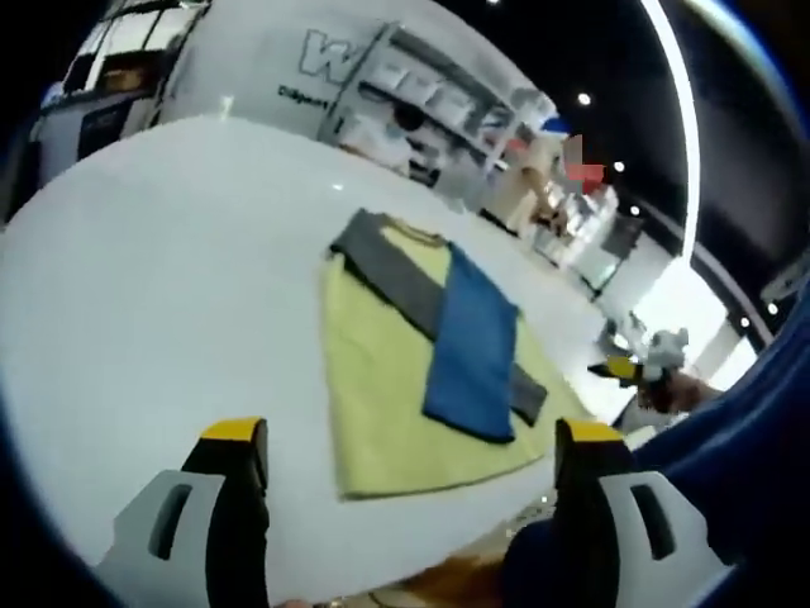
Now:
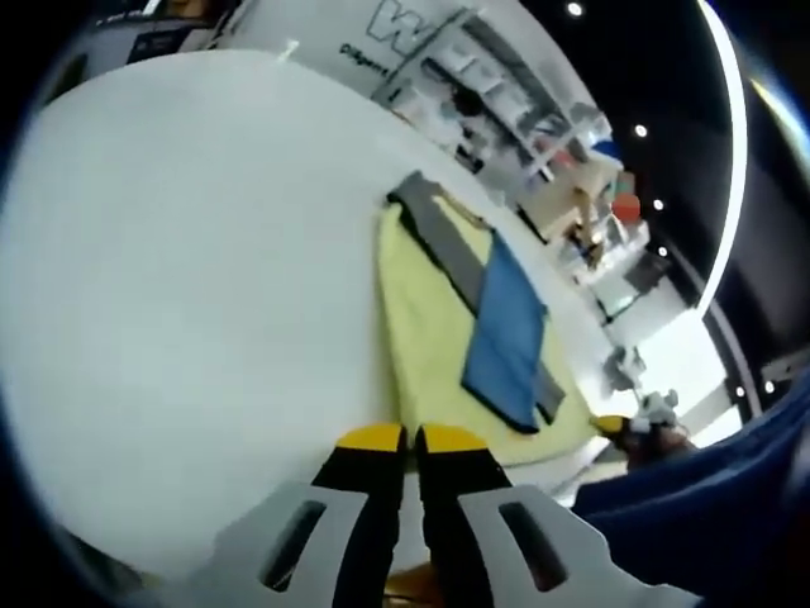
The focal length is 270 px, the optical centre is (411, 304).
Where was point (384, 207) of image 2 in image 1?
[327, 259]
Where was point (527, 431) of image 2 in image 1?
[502, 441]
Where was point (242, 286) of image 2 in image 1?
[208, 370]
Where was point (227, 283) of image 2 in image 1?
[196, 370]
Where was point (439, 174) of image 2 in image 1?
[389, 201]
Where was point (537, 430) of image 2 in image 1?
[514, 437]
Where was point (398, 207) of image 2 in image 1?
[340, 257]
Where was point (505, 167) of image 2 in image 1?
[462, 171]
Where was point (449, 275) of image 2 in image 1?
[401, 309]
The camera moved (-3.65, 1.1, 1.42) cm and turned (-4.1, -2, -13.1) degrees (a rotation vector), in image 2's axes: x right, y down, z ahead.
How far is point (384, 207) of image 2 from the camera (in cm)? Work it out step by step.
In image 1: (327, 259)
Lens distortion: small
With the camera's turn undone = (327, 259) rotated by (4.1, 2, 13.1) degrees = (350, 222)
Parallax in x = 350 − 384 = -34 px
Pixels from centre = 350 − 411 = -61 px
Depth = (focal length × move right − pixels from centre × move ahead) ÷ parallax = (270 × (-3.65) − (-61) × 1.42) ÷ (-34) = (-985.5 − (-86.62)) ÷ (-34) = -898.88 ÷ (-34) = 26.4 cm
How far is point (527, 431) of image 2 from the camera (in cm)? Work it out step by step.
In image 1: (502, 441)
Lens distortion: too large to triangulate
Depth ≈ 19.2 cm
